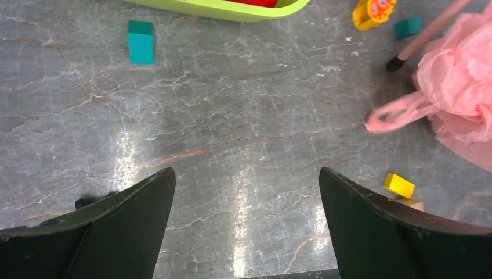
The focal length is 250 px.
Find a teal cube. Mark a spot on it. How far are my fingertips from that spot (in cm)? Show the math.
Where the fingertips would meet: pixel (246, 171), depth ≈ 14.9 cm
Teal cube: pixel (138, 32), depth ≈ 26.7 cm
Ahead = object depth − fingertip depth = 26.7 − 14.9 = 11.8 cm
Right of the fingertips ≈ -11.7 cm
Down from the fingertips ≈ -13.4 cm
Straight-line distance = √(ahead² + right² + down²) = √(11.8² + (-11.7)² + (-13.4)²) = 21.3 cm
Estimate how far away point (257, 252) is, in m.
0.337
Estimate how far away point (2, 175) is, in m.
0.249
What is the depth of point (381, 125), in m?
0.371
